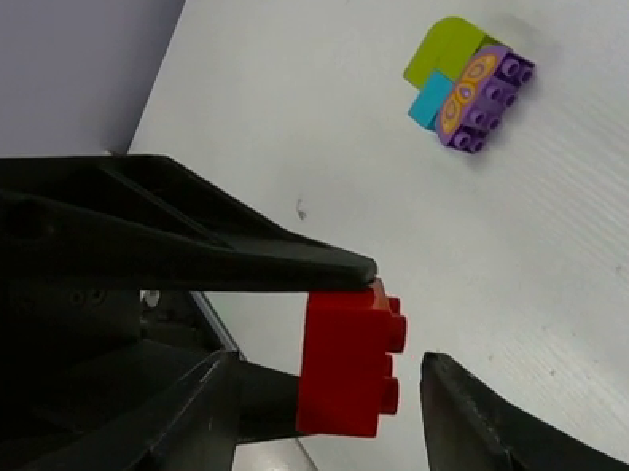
Q1. Is the breadth of the small red plastic lego brick at pixel 354,334 smaller than 2 inches?
A1. Yes.

Q2. Camera-wise, the small red plastic lego brick at pixel 354,334 or the purple lego at pixel 491,80, which is closer?
A2. Looks like the small red plastic lego brick.

Q3. The teal-blue lego at pixel 435,91 is how far from the camera? Use inches. A rough figure will do.
A3. Estimated at 15 inches.

